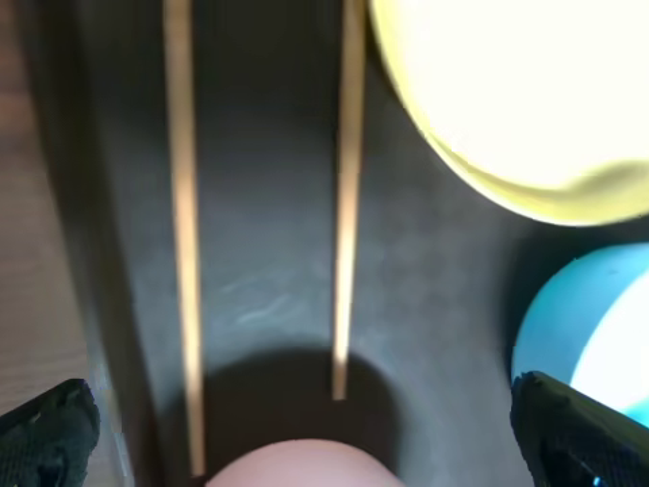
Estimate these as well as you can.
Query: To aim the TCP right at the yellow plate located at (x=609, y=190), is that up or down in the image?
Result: Should be up.
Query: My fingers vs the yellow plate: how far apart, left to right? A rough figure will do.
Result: I'd say 13 cm to the right.
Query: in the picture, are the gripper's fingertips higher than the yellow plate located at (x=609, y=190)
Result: No.
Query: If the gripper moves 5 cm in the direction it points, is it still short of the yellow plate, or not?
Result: yes
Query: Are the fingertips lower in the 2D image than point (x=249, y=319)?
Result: Yes.
